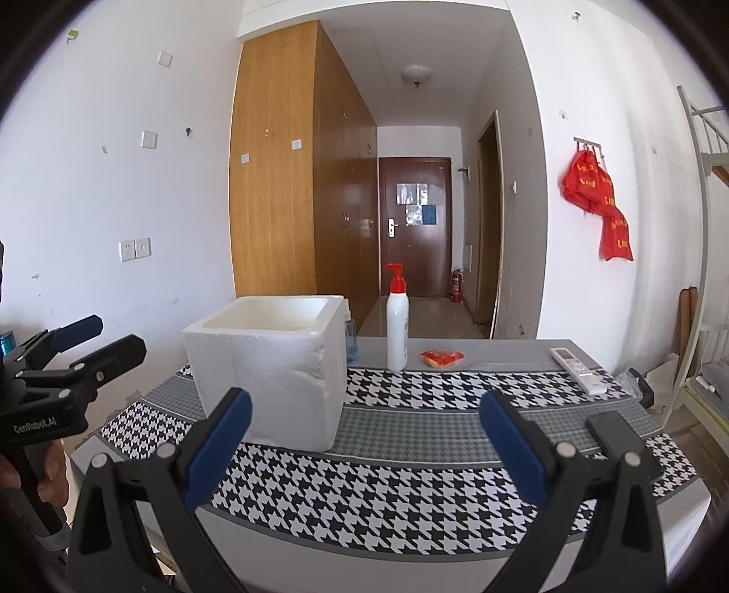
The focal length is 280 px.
distance camera to point 171,216 (cm): 109
farther from lens, point 484,239 or point 447,226: point 447,226
depth to point 462,214 (cm): 358
sensor-to-point 524,112 distance (cm): 115
point 329,302 distance from lens (cm): 40
point 402,539 z-depth (cm): 19
